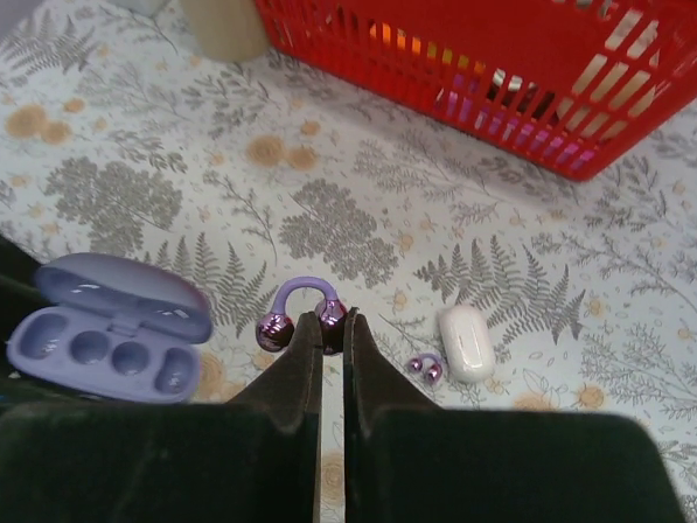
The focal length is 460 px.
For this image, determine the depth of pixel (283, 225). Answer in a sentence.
It's roughly 45.7 cm from the lens.

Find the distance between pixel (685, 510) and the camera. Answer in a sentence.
It's about 36.3 cm away.

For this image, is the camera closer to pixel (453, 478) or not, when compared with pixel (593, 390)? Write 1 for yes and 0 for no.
1

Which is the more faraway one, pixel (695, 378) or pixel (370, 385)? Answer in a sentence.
Pixel (695, 378) is deeper.

